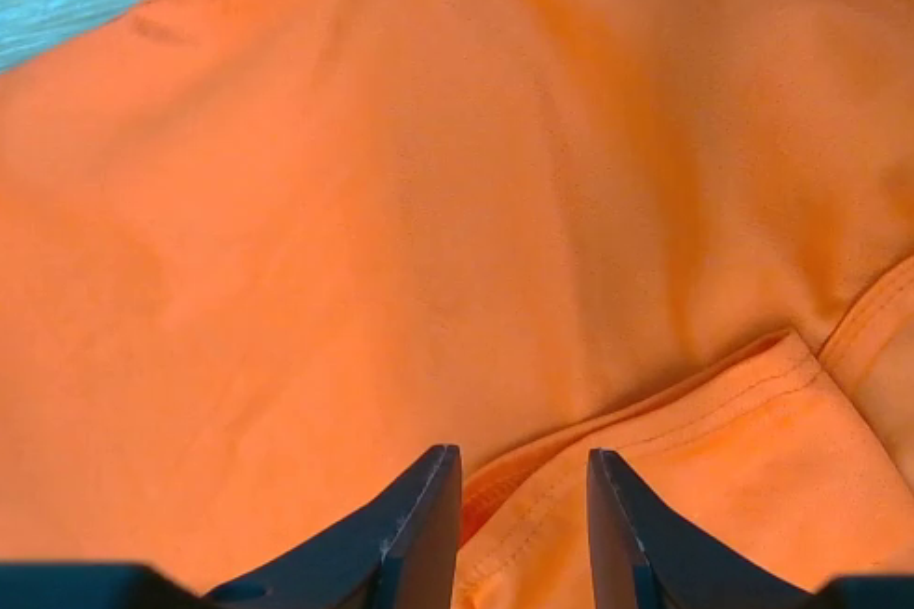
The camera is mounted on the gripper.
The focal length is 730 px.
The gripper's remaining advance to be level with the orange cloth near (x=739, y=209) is 8 cm.
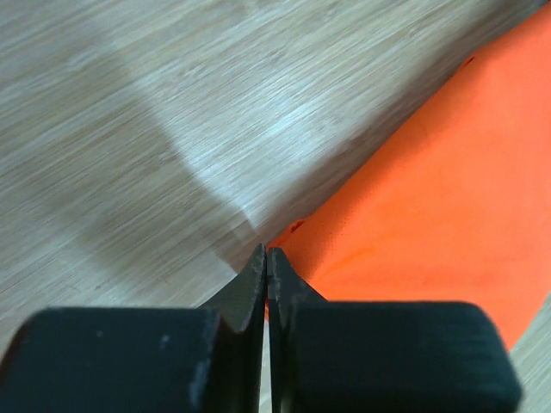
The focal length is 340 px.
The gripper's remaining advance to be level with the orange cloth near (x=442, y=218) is 3 cm.
